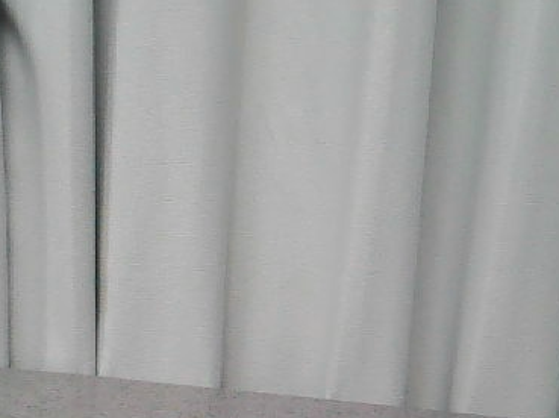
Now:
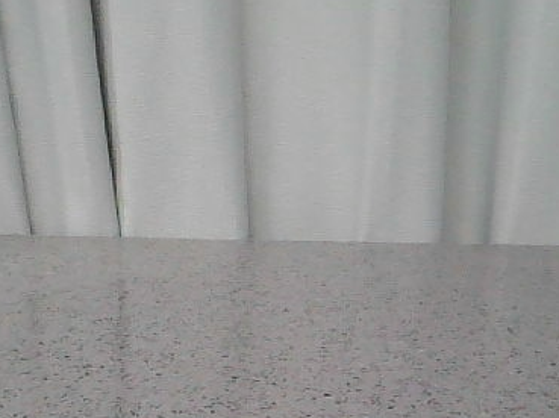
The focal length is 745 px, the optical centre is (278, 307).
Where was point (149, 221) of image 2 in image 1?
[126, 366]
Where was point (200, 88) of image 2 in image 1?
[188, 247]
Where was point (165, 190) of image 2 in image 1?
[145, 336]
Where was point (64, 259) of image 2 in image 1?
[39, 399]
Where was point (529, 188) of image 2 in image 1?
[488, 364]
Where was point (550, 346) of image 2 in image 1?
out of view
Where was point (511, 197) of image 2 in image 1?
[471, 371]
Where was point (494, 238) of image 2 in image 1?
[454, 407]
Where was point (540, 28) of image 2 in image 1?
[501, 224]
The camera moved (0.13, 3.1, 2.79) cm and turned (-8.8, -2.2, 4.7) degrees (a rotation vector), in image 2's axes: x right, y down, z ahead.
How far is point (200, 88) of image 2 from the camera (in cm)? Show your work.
Same point in image 1: (188, 247)
Lens distortion: small
Without the rotation = (188, 247) rotated by (8.8, 2.2, -4.7) degrees = (206, 137)
Parallax in y = 137 - 88 = 49 px
Pixels from centre = 137 - 307 = -170 px
Depth = (focal length × move down - pixels from centre × move ahead) / parallax = (745 × 3.1 - (-170) × 2.79) / 49 = (2309.5 - (-474.3)) / 49 = 2783.8 / 49 = 56.8 cm
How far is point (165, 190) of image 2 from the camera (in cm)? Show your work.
Same point in image 1: (145, 336)
Lens distortion: small
Without the rotation = (145, 336) rotated by (8.8, 2.2, -4.7) degrees = (172, 231)
Parallax in y = 231 - 190 = 41 px
Pixels from centre = 231 - 307 = -76 px
Depth = (focal length × move down - pixels from centre × move ahead) / parallax = (745 × 3.1 - (-76) × 2.79) / 41 = (2309.5 - (-212.04)) / 41 = 2521.54 / 41 = 61.5 cm
